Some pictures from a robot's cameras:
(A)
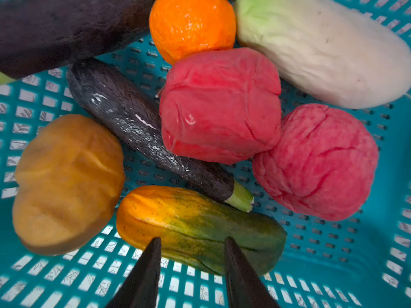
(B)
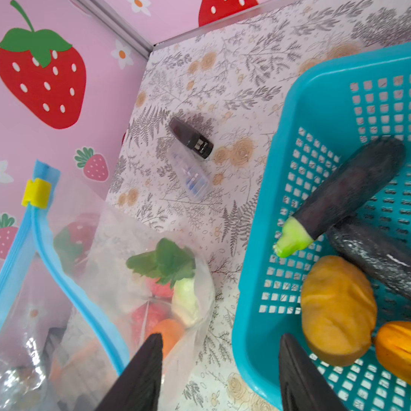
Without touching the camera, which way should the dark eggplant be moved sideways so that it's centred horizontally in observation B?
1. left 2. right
1
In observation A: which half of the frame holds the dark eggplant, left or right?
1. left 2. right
1
